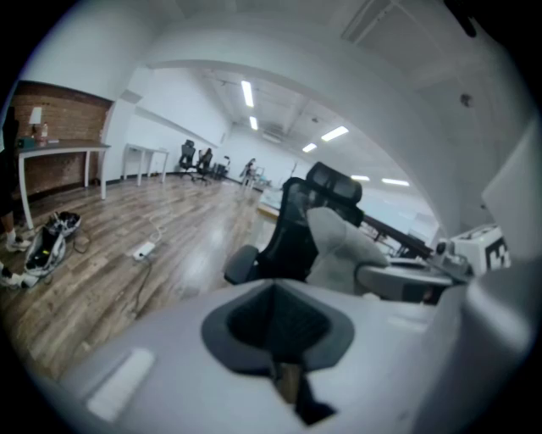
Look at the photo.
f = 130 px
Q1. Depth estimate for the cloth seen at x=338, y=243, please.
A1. 13.1cm

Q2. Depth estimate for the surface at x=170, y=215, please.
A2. 147.7cm

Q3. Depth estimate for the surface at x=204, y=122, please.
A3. 326.7cm

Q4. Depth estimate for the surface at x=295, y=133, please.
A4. 490.9cm

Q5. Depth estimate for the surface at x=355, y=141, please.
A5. 341.4cm

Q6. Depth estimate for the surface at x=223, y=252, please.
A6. 133.8cm

